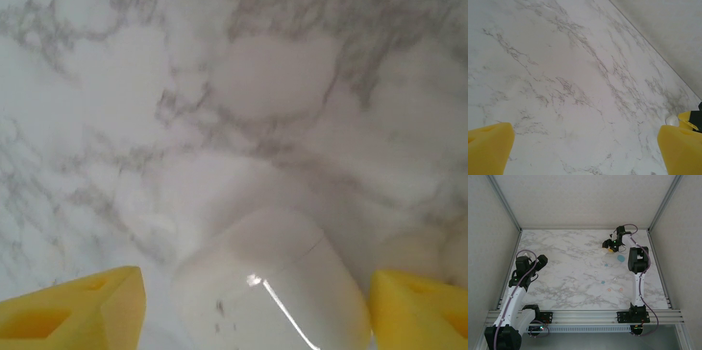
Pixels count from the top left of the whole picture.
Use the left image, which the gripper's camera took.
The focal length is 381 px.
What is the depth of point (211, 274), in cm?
9.3
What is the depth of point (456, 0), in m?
0.073
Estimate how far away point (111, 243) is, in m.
0.167
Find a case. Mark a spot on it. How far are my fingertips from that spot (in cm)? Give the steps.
Where the fingertips would meet: pixel (256, 283), depth ≈ 9.3 cm
Case: pixel (269, 300), depth ≈ 8.6 cm
Ahead = object depth - fingertip depth = 8.6 - 9.3 = -0.7 cm
Right of the fingertips ≈ 0.3 cm
Down from the fingertips ≈ 0.1 cm
Straight-line distance = sqrt(ahead^2 + right^2 + down^2) = sqrt((-0.7)^2 + 0.3^2 + 0.1^2) = 0.8 cm
